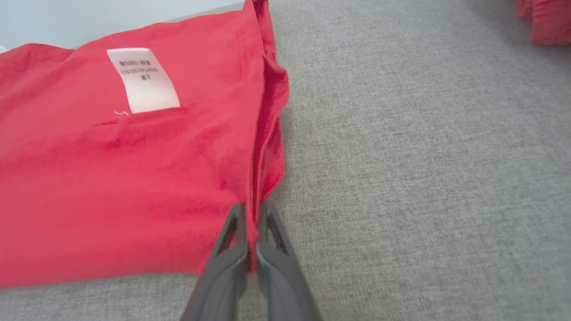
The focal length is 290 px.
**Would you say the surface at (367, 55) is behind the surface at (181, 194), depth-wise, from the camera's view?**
yes

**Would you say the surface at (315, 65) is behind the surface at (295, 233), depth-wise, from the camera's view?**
yes

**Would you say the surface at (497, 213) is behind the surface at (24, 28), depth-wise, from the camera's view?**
no

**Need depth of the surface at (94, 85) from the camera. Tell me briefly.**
20.3 centimetres, roughly.

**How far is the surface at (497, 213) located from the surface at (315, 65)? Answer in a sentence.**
I'd say 13.0 centimetres.

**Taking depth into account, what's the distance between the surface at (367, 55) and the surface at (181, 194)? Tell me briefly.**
Roughly 14.1 centimetres in a straight line.

